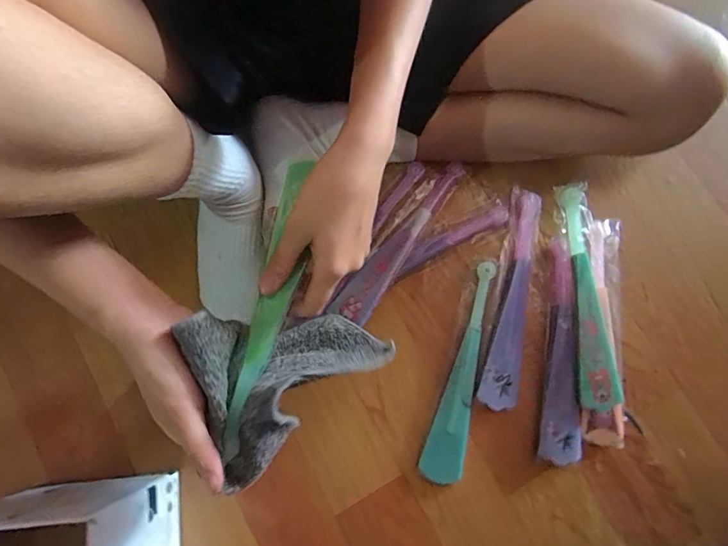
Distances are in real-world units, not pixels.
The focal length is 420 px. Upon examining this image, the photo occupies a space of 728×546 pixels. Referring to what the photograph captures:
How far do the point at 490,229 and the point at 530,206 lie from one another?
0.05 m

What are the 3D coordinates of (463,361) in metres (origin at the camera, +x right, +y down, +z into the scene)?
(0.108, 0.096, 0.446)

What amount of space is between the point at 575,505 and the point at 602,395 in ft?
0.38

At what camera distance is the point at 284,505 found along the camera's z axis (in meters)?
0.44

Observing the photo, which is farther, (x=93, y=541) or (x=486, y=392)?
(x=486, y=392)

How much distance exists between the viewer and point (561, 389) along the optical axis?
1.399 ft

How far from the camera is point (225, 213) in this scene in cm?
43.2

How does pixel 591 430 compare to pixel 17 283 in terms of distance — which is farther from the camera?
pixel 17 283

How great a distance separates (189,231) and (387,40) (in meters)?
0.34

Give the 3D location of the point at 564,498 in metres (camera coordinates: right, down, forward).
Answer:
(0.205, 0.229, 0.414)

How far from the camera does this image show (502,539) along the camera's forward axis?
0.41 metres

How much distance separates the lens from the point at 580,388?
0.42 metres

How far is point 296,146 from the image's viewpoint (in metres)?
0.45

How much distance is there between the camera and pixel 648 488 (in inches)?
16.14

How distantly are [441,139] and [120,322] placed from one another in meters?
0.35

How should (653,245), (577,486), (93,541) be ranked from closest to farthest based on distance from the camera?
(93,541)
(577,486)
(653,245)

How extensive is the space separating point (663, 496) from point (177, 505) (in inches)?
19.62

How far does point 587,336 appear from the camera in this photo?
1.387ft

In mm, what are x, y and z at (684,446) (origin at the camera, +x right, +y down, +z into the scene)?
(332, 180, 413)

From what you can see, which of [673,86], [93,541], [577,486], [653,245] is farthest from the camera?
[653,245]

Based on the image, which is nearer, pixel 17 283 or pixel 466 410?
pixel 466 410

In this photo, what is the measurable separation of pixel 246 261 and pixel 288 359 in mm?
140

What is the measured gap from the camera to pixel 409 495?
43.0 cm
